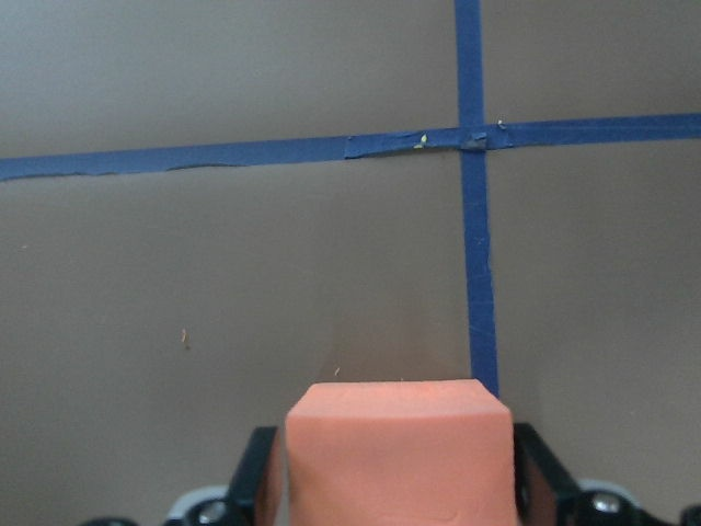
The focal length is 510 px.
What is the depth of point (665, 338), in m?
0.19
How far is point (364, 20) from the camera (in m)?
0.21
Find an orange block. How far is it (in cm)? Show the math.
Position in the image: (386, 454)
Opposite edges: (288, 453), (513, 453)
Apparent size = 513 − 288 = 225 px
Physical size ≈ 6.1 cm
Distance from the camera = focal length × physical size / apparent size = 510 × 6.1 / 225 = 13.8 cm
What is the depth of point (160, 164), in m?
0.21
